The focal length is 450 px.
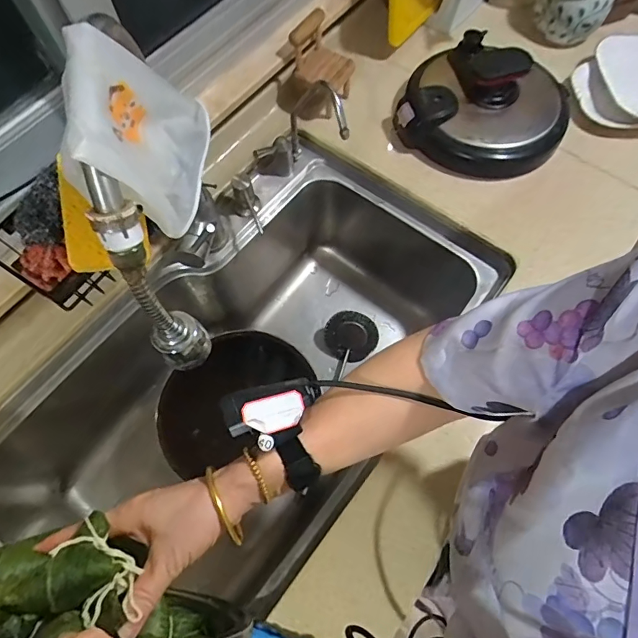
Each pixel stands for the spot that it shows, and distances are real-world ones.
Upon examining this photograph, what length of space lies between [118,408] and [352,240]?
0.521 meters

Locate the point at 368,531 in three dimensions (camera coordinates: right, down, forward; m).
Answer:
(0.057, 0.243, 0.514)

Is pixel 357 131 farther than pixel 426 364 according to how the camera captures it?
Yes

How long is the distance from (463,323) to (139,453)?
0.669 metres

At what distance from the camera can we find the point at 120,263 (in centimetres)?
32.1

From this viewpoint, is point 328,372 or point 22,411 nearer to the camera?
point 22,411

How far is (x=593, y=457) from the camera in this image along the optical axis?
221mm

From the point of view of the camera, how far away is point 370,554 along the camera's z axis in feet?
1.658

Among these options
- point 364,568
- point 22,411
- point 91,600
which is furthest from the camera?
point 22,411

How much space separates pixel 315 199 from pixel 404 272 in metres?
0.205

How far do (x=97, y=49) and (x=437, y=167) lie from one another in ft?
1.721

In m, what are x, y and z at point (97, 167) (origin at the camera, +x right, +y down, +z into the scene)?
(-0.142, -0.097, 0.288)

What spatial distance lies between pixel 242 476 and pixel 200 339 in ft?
0.479

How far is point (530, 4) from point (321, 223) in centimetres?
61.0

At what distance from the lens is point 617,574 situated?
0.677 ft

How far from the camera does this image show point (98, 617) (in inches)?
11.07

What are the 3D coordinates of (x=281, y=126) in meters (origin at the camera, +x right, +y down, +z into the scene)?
(-0.064, -0.326, 0.762)

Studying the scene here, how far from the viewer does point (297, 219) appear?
855 millimetres

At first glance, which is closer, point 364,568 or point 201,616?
point 201,616

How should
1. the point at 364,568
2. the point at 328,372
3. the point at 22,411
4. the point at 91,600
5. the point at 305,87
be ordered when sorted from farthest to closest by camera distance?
the point at 328,372 → the point at 305,87 → the point at 22,411 → the point at 364,568 → the point at 91,600

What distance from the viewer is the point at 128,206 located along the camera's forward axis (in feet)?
1.027

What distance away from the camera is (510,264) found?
0.650m

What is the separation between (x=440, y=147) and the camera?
67.6 cm
